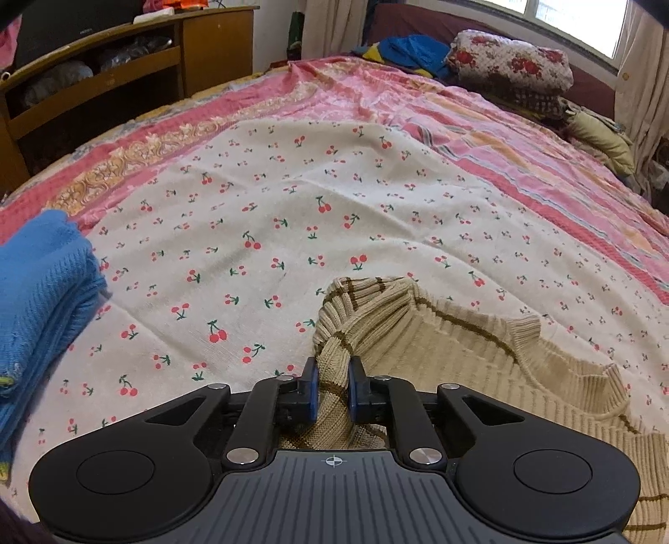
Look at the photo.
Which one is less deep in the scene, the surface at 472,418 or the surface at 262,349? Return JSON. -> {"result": "surface at 472,418"}
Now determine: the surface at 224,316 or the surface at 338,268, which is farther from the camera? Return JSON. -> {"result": "surface at 338,268"}
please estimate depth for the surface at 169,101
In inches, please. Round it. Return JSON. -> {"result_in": 35}
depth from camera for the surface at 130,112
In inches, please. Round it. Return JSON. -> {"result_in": 32}
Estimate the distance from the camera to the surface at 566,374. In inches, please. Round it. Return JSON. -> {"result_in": 8}
